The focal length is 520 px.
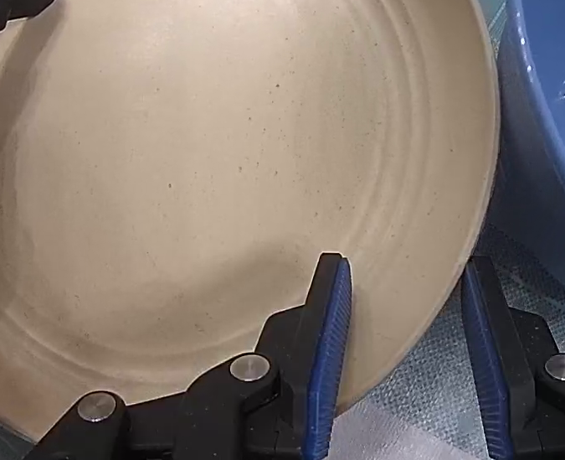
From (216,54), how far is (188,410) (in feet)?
0.367

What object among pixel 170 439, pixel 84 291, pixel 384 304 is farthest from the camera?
pixel 84 291

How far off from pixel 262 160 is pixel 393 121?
0.039m

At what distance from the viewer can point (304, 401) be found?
78 millimetres

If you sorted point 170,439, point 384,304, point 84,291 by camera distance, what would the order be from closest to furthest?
1. point 170,439
2. point 384,304
3. point 84,291

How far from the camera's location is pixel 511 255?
168 mm

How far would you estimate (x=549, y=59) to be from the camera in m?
0.153

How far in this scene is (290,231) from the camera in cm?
14.5

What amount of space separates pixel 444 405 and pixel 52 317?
12.5cm

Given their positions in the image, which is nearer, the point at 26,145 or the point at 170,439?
the point at 170,439

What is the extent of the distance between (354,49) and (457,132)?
44 millimetres

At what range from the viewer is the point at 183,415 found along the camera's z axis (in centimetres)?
7.4

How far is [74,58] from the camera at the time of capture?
0.505 feet

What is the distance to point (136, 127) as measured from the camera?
152 mm

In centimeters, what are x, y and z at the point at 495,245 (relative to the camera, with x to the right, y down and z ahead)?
(7.4, 0.7, 16.9)

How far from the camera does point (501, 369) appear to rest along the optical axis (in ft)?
0.253

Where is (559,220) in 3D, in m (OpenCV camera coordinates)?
(0.059, -0.001, 0.100)

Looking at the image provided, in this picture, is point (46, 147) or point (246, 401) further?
point (46, 147)

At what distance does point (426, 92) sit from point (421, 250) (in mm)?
44

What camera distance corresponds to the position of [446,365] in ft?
0.519

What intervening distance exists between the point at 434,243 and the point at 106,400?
8.4 centimetres

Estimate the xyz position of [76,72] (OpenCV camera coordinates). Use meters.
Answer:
(-0.070, -0.047, 0.154)
